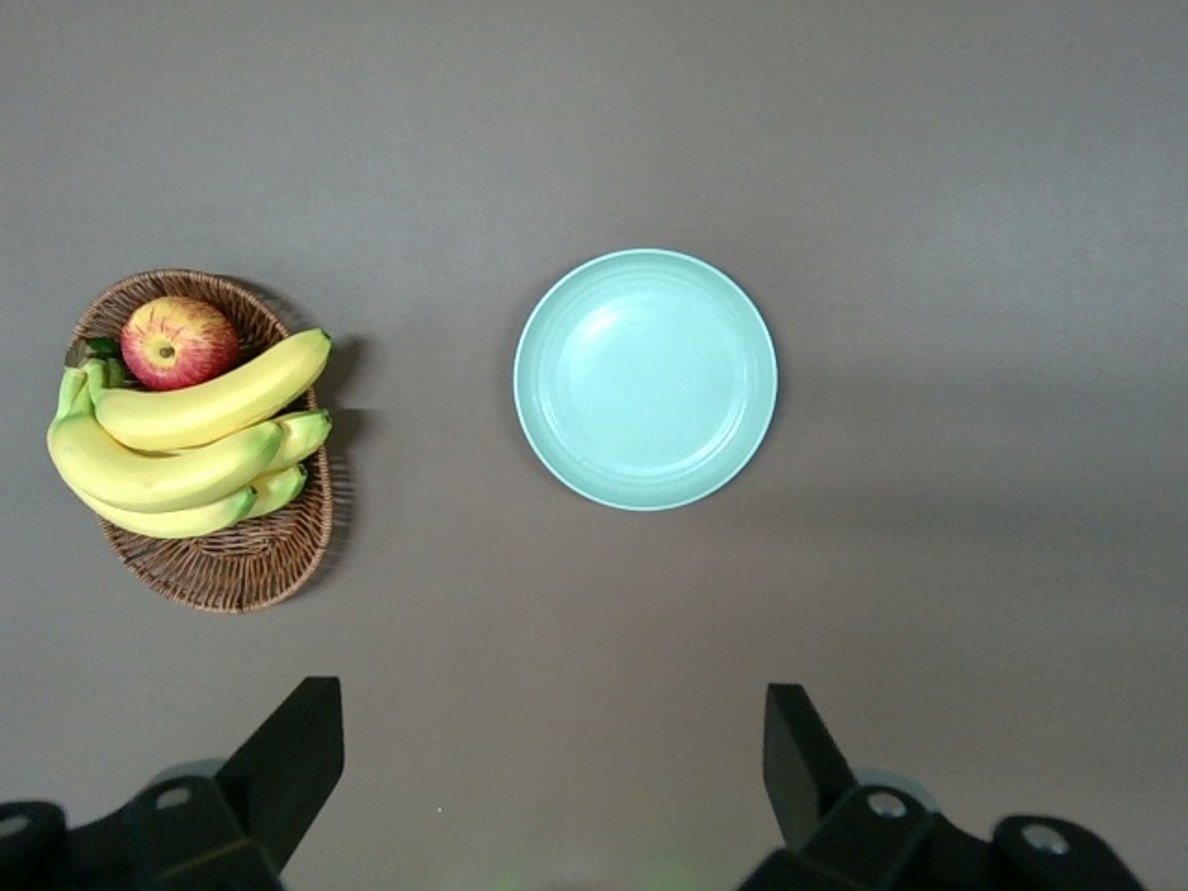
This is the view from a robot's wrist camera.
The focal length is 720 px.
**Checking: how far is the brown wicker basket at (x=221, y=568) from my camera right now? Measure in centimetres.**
approx. 61.3 cm

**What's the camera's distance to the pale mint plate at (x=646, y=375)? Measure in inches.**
approx. 22.2 in

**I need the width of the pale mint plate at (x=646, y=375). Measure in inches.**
approx. 7.9 in

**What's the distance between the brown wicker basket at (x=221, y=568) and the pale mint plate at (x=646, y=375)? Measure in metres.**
approx. 0.398 m

